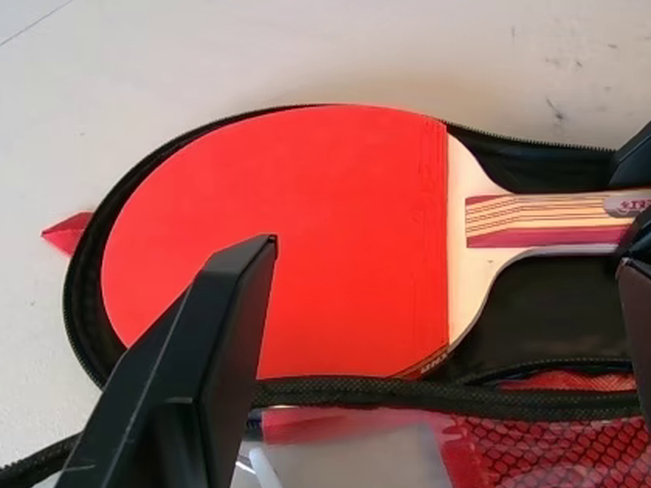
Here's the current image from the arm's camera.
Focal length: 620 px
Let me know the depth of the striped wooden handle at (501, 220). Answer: approximately 24.8 cm
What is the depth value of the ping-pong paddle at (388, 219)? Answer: approximately 25.6 cm
